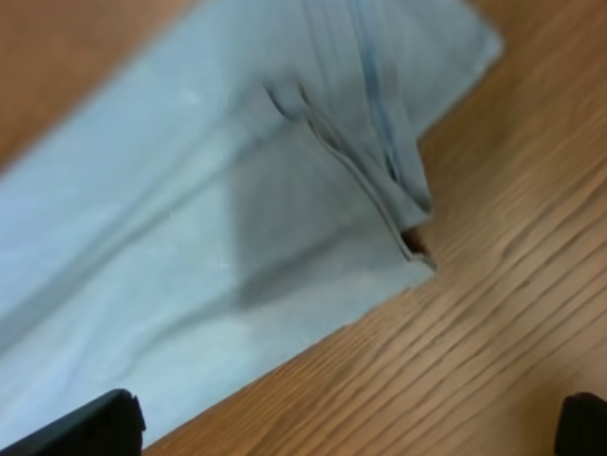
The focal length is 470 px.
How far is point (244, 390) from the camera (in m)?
0.246
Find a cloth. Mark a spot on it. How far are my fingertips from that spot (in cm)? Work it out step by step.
Where the fingertips would meet: pixel (348, 416), depth ~ 9.5 cm
Cloth: pixel (178, 244), depth ~ 21.2 cm
Ahead = object depth - fingertip depth = 21.2 - 9.5 = 11.7 cm
Right of the fingertips ~ -7.7 cm
Down from the fingertips ~ -3.5 cm
Total distance = sqrt(ahead**2 + right**2 + down**2) = sqrt(11.7**2 + (-7.7)**2 + (-3.5)**2) = 14.4 cm
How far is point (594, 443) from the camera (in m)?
0.082
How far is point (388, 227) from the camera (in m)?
0.210
